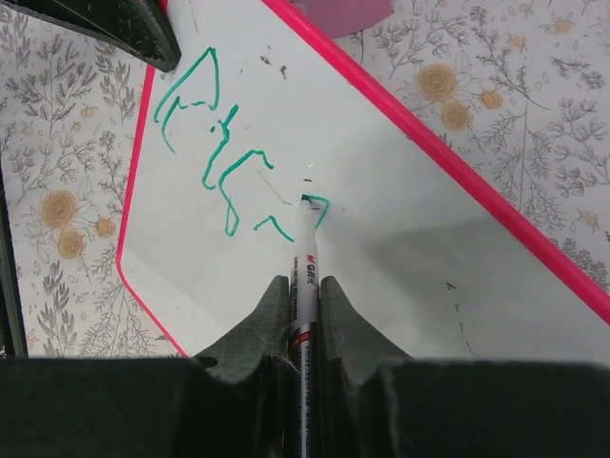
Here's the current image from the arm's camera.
The depth of the surface at (566, 35) is 408 mm.
The surface at (193, 260) lies at a distance from the surface at (247, 301) of about 49 mm.
The photo places the surface at (151, 224) at a depth of 293 mm.
